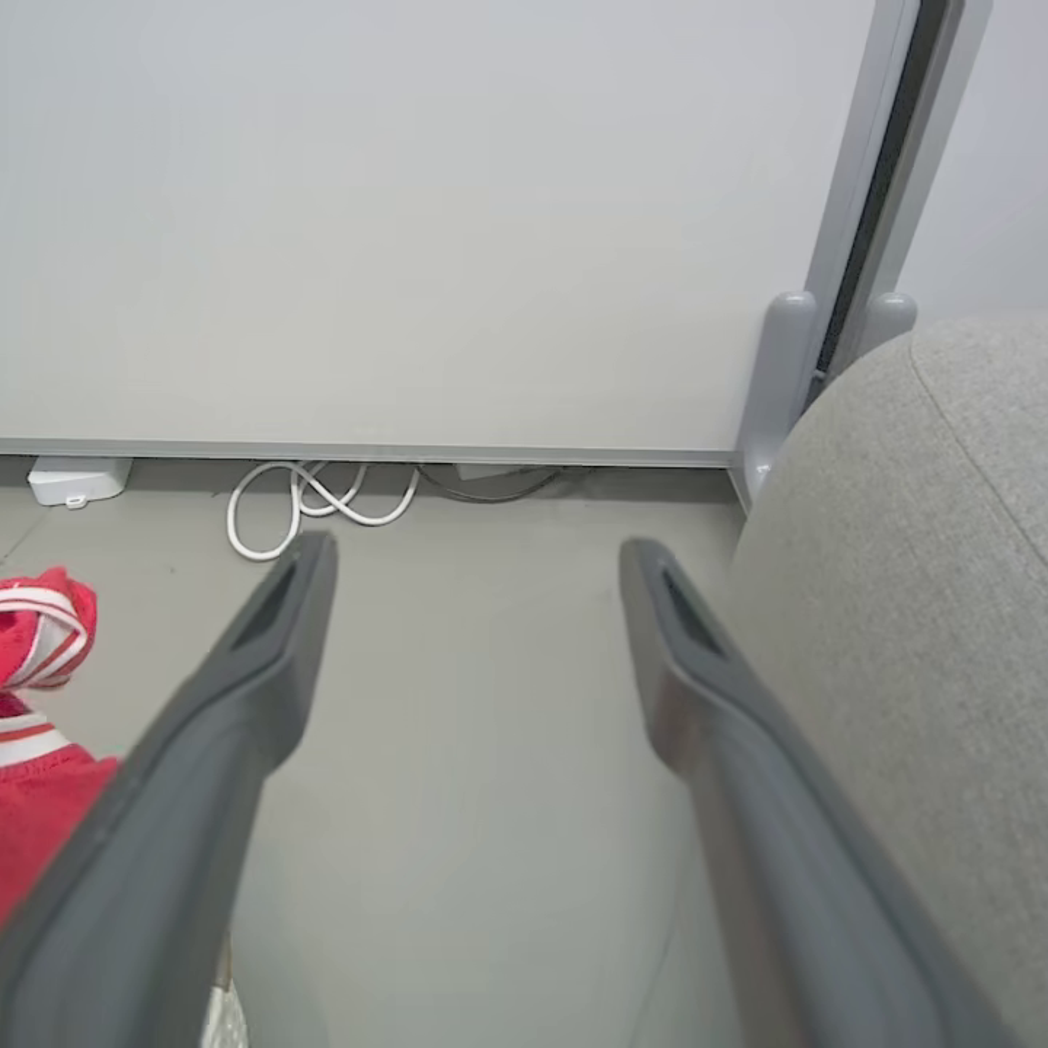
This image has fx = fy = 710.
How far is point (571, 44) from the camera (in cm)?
48.4
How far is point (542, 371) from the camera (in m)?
0.652
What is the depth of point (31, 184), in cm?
57.0
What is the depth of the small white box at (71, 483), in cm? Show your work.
True size ≈ 10.0 cm
Opposite edges: (29, 483), (125, 483)
Apparent size = 125 - 29 = 96 px
Distance from the camera = focal length · true size / apparent size = 710 · 10.0 / 96 = 74.0 cm
